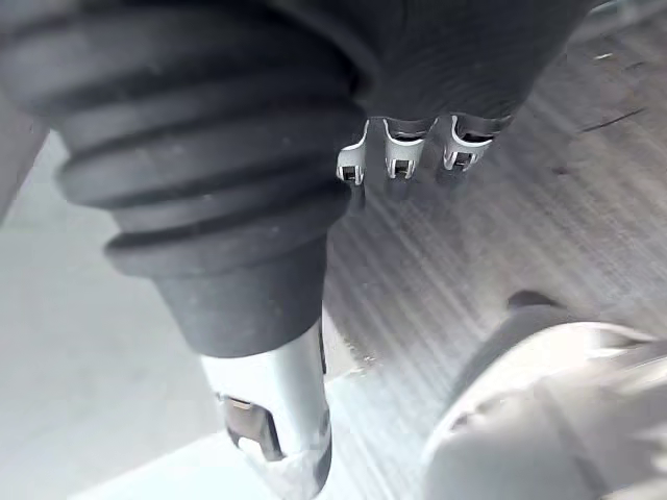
Q: What's the depth of the spot at [571, 142] in this frame? Use m. Roughly is fine.
A: 0.53
Q: Is the spot at [524, 72] nearer to the camera than the spot at [633, 116], or the other way round?
A: spot at [524, 72]
Q: If I'm looking through this camera, how far away is the spot at [627, 208]? Use m. Roughly is fine.
A: 0.49
Q: For the spot at [319, 444] and the spot at [398, 257], which is farther from the camera?
A: spot at [398, 257]
Q: what is distance between the spot at [442, 235] and the spot at [627, 208]
Use m. Roughly is fine.
A: 0.28
Q: How far off is the spot at [442, 235] from whoever took this picture? Use m. Roughly is fine.
A: 0.61
Q: If you measured straight from the spot at [633, 116] to the spot at [571, 142] with a ruler, what would you get? Use m. Roughly is fine.
A: 0.09
